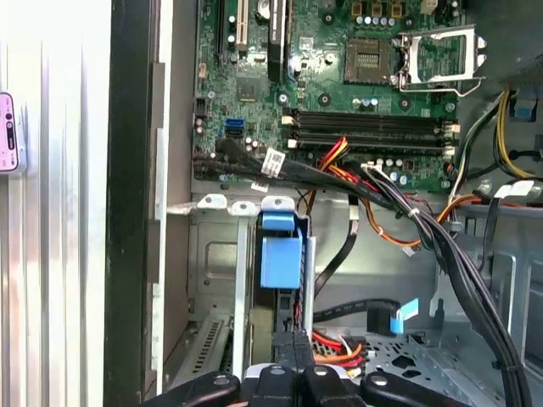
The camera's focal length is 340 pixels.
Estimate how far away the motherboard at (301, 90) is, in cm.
31.5
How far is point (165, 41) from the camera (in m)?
0.162
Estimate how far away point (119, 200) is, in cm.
15.8
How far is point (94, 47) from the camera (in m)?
0.323
